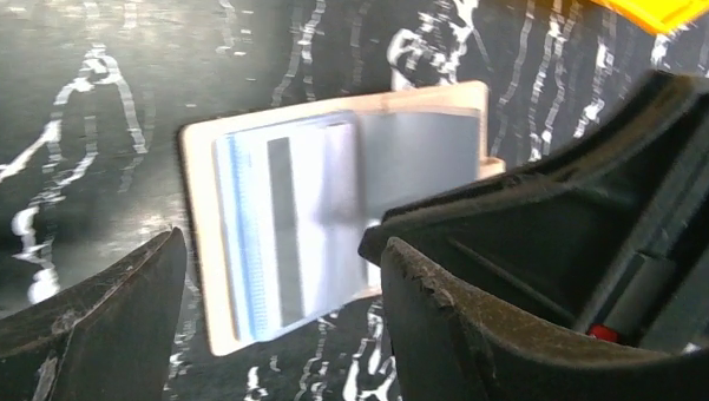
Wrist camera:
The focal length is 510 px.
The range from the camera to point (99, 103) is 6.7in.
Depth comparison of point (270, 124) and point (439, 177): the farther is point (439, 177).
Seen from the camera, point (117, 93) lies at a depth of 6.8in.
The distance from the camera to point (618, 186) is 6.3in.
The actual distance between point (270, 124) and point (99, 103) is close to 2.8in.
